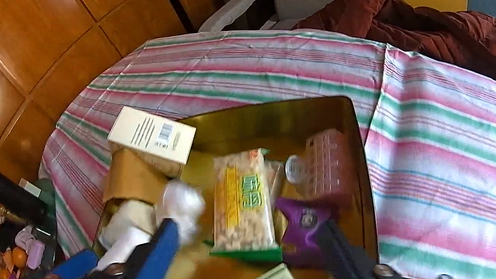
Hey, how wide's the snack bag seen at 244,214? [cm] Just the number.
4.9
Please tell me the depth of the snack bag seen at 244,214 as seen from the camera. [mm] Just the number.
194
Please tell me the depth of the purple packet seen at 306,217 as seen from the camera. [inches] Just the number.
7.2
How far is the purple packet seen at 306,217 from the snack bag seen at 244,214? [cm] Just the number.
5.1
